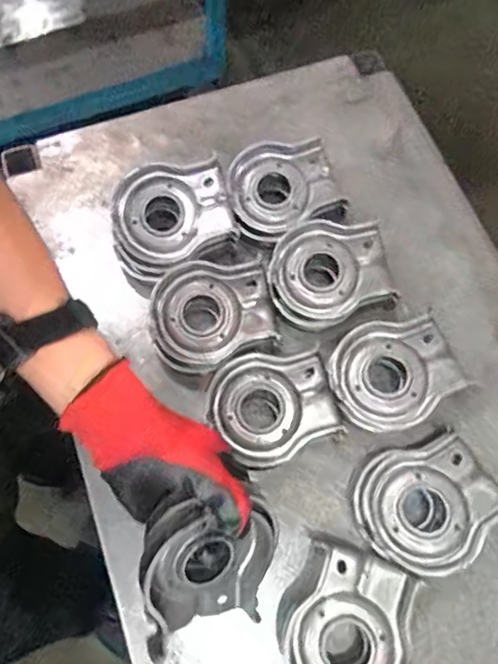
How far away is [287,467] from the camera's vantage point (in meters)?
0.541

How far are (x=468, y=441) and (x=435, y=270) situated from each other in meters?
0.192

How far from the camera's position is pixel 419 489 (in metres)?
0.520

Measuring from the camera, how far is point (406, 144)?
2.214 feet

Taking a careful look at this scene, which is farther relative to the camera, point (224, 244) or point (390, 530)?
point (224, 244)

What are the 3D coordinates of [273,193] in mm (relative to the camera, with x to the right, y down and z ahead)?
(28, -158, 623)

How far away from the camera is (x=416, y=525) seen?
0.505 m

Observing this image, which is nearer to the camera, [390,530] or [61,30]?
[390,530]

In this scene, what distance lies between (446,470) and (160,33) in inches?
57.78

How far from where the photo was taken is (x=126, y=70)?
1.525m

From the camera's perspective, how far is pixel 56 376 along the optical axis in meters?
0.367

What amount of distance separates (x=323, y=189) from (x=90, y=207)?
0.275 meters

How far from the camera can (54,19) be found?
1490mm

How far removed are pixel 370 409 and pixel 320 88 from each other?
421 mm

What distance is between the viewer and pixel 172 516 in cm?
39.7

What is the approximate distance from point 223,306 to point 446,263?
26.7 centimetres

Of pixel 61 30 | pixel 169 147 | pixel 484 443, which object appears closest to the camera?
pixel 484 443

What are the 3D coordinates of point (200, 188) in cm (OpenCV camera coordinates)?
(-5.3, -15.5, 58.2)

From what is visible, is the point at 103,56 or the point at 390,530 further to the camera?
the point at 103,56

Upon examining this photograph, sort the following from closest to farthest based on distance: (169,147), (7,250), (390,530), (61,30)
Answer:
1. (7,250)
2. (390,530)
3. (169,147)
4. (61,30)

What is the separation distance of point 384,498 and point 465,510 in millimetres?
71

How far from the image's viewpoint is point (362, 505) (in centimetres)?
52.1

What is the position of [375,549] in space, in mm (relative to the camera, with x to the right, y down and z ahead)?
(114, 196, 503)
